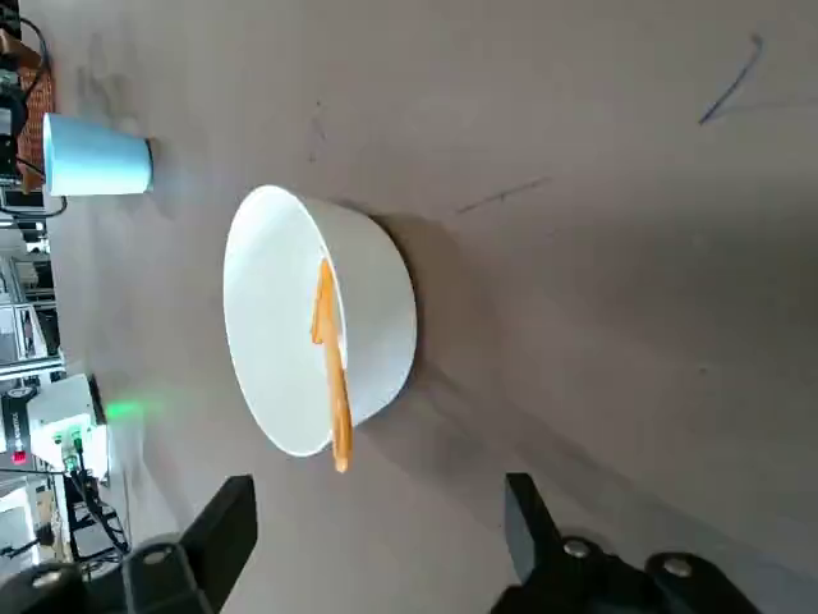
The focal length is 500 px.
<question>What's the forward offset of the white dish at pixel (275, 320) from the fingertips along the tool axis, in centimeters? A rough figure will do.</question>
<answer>Approximately 11 centimeters.</answer>
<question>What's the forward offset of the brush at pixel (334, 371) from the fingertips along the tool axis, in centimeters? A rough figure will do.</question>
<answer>Approximately 3 centimeters.</answer>
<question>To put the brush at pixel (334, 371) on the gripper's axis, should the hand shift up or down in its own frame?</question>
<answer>It's up in the gripper's frame.</answer>
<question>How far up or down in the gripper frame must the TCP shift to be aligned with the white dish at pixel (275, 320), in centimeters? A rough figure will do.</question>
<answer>You'd move 4 centimeters up.</answer>
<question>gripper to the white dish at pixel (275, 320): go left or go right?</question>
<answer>Pretty sure it's left.</answer>
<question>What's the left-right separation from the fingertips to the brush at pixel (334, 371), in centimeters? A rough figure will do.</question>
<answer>About 2 centimeters to the left.</answer>
